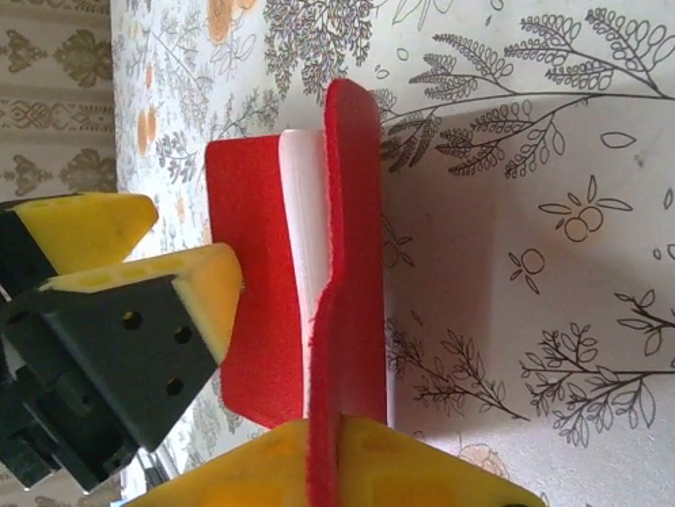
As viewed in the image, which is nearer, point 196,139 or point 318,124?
point 318,124

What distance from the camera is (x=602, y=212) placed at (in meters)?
0.103

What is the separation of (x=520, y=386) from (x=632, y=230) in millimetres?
44

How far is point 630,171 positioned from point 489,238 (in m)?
0.037

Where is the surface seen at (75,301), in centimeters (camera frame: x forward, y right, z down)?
(14.4, -7.3, 1.3)

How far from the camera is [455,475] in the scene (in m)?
0.071

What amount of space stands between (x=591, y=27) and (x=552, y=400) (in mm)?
76

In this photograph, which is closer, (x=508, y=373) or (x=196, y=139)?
(x=508, y=373)

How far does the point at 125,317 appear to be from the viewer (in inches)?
6.09

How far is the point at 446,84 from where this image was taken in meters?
0.136

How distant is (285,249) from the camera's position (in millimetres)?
171

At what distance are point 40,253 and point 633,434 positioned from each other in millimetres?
244

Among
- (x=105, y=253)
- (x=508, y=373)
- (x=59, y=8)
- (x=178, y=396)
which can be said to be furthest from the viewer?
(x=59, y=8)

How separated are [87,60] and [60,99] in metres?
0.059

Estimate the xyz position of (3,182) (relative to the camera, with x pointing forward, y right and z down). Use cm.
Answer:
(59.7, -38.8, -8.2)

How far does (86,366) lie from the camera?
0.149 m

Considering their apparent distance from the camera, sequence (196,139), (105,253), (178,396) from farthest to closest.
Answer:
(196,139) > (105,253) > (178,396)

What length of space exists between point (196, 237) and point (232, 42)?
12.7 centimetres

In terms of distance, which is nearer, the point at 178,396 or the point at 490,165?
the point at 490,165

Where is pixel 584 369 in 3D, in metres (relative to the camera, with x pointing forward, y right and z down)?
(0.108, 0.050, 0.023)

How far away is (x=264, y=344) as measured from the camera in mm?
188

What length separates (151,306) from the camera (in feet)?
0.511

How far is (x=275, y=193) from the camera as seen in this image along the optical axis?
0.171m
